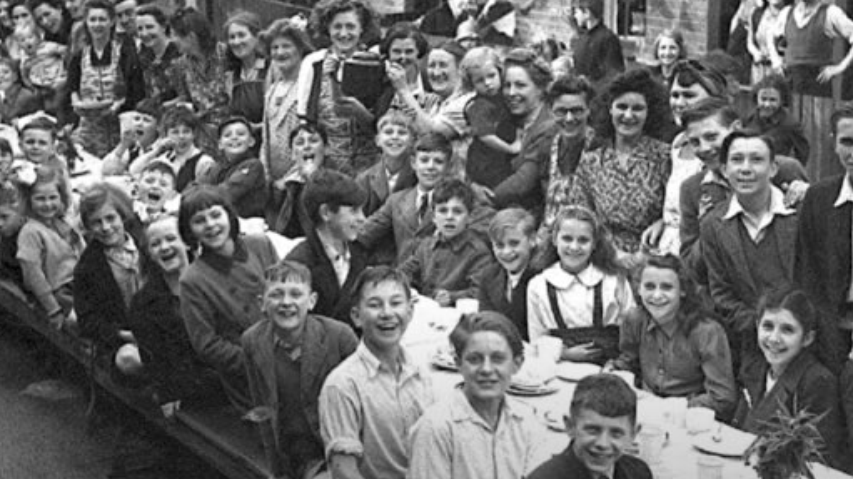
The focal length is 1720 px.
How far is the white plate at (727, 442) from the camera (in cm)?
600.4
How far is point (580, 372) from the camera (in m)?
6.977
